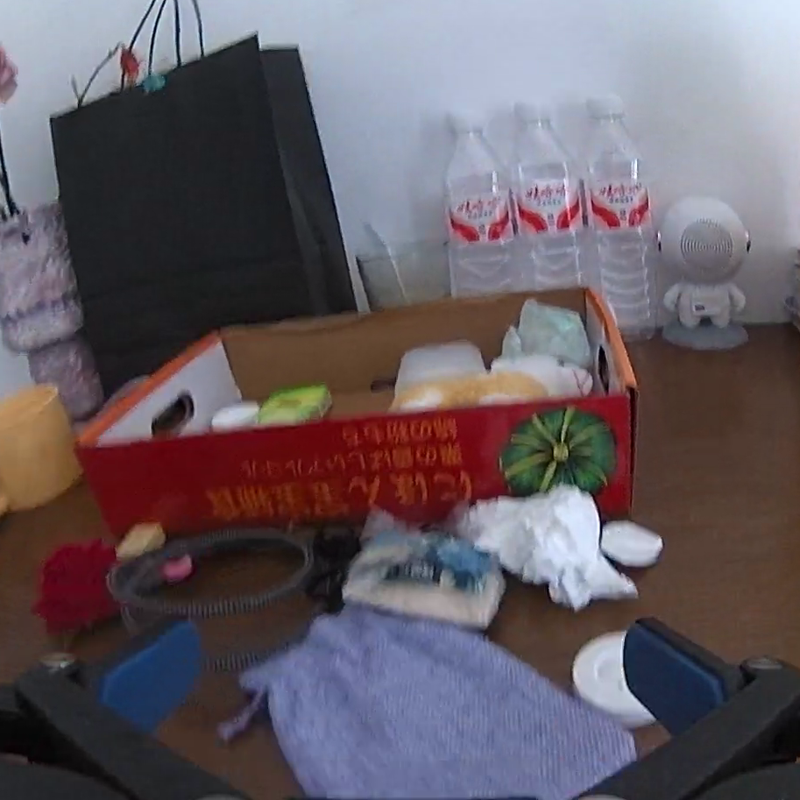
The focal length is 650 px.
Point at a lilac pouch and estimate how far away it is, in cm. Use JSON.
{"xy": [447, 699], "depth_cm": 24.0}
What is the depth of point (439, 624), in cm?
27.0
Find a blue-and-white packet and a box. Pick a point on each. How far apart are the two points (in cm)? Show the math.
Blue-and-white packet: pixel (423, 577), depth: about 28.1 cm
Box: pixel (358, 481), depth: about 35.0 cm
Offset across the image: about 5.3 cm
Depth offset = 35.0 - 28.1 = 6.9 cm
Distance = sqrt(offset across the image^2 + depth offset^2) = sqrt(5.3^2 + 6.9^2) = 8.7 cm
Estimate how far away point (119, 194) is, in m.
0.538
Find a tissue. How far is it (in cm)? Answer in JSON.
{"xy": [542, 538], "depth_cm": 28.0}
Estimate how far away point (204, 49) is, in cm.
55.2
